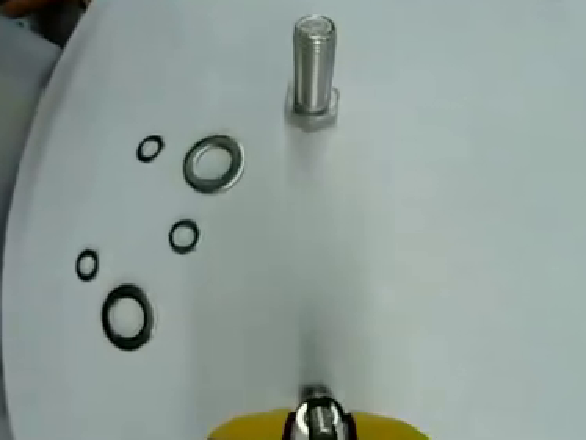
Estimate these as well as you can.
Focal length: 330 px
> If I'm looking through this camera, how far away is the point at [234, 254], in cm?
16.7
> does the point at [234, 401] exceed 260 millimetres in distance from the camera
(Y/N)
N
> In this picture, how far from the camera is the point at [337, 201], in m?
0.173
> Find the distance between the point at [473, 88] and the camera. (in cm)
19.7
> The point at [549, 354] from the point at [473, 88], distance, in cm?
18.2
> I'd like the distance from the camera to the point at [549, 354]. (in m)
0.142
